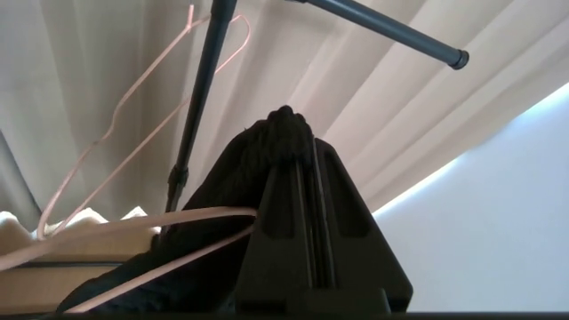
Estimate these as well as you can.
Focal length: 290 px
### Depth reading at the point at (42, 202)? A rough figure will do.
I'd say 0.96m.

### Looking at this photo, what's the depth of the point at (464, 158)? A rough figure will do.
That's 1.07m.

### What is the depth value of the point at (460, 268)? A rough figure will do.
About 1.06m.

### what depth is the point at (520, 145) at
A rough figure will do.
Estimated at 0.90m.

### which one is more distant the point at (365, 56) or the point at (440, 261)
The point at (440, 261) is deeper.

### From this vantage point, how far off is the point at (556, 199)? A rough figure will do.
It's roughly 0.82m from the lens.

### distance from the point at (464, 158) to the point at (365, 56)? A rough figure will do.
About 0.68m apart.

